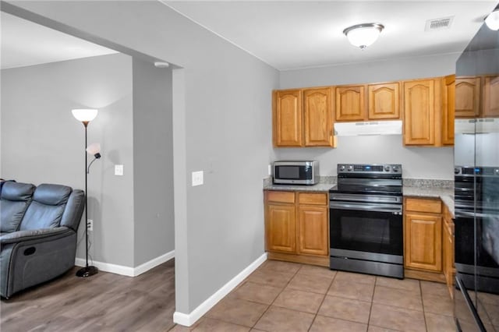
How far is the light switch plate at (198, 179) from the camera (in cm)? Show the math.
Opposite edges: (197, 170), (197, 186)
True size ≈ 13.0 cm
Apparent size = 186 - 170 = 16 px
Focal length ≈ 330 px
Distance = focal length × true size / apparent size = 330 × 13.0 / 16 = 268.1 cm
